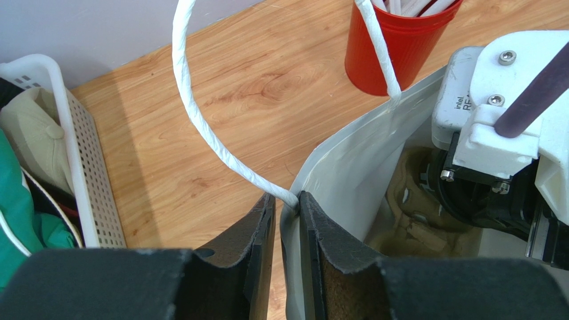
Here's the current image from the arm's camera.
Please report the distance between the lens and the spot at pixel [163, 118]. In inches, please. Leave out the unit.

17.3

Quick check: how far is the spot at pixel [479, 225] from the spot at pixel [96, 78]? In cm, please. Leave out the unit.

56.2

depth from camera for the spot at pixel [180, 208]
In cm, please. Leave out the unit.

40.3

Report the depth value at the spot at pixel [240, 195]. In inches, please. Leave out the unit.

15.7

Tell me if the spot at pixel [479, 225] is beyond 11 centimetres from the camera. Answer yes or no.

yes

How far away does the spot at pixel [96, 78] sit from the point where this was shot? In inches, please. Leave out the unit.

18.4

